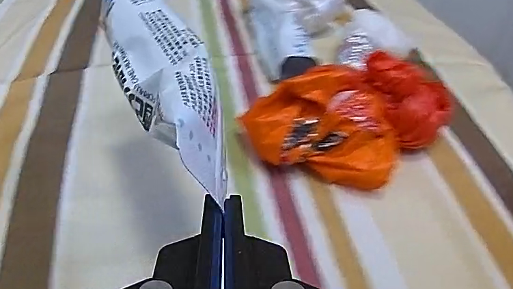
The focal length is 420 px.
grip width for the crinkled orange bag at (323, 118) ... 5.8 cm
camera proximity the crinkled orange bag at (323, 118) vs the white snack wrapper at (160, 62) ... the white snack wrapper
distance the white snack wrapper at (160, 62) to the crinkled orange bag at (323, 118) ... 11.9 cm
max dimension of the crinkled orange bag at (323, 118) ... 8.1 cm
